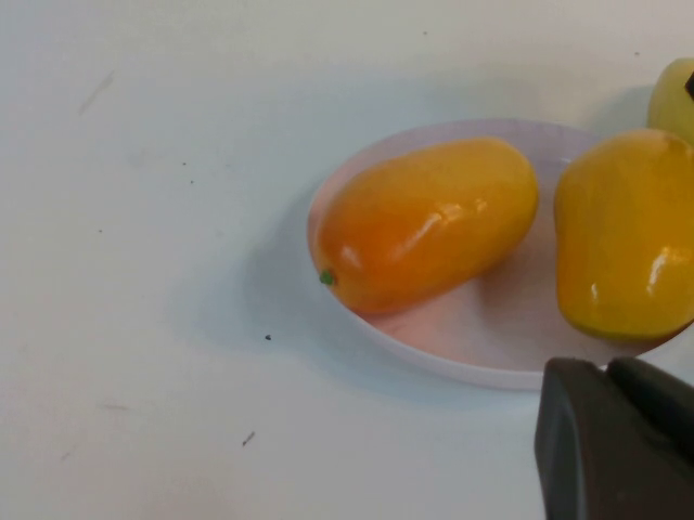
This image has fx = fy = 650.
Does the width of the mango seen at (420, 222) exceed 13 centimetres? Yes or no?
no
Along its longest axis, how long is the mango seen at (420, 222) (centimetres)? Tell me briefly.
Lengthwise, the mango seen at (420, 222) comes in at around 10.4 centimetres.
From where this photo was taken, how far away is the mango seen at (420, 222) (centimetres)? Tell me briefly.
Relative to the camera, the mango seen at (420, 222) sits at a depth of 26.0 centimetres.
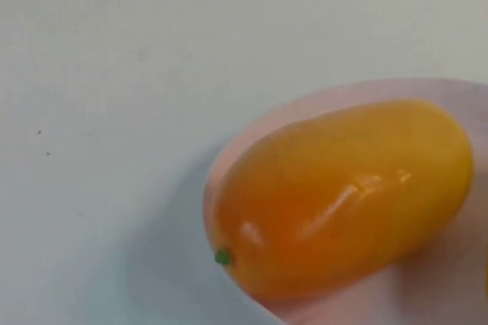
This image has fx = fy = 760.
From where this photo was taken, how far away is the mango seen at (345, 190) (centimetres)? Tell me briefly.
Relative to the camera, the mango seen at (345, 190) sits at a depth of 26.3 centimetres.
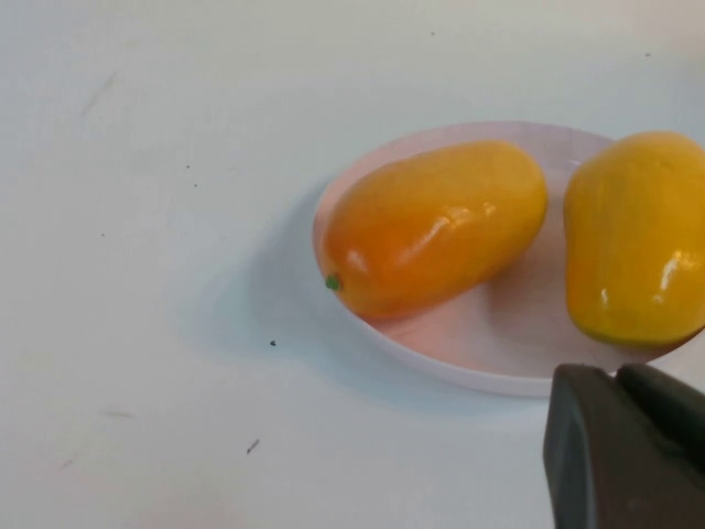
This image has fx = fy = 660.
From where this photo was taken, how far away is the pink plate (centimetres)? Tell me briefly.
Relative to the camera, the pink plate sits at a depth of 28.3 centimetres.
